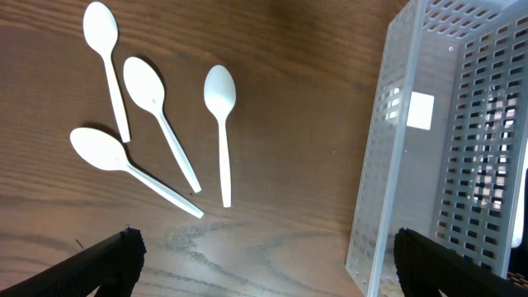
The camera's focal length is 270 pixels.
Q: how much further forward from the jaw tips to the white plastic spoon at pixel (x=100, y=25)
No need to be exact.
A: Approx. 27 cm.
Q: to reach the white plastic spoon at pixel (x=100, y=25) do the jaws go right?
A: Nope
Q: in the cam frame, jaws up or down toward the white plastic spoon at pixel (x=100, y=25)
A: Up from the camera's view.
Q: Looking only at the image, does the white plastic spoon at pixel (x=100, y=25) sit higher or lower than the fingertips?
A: In the image, the white plastic spoon at pixel (x=100, y=25) appears higher than the fingertips.
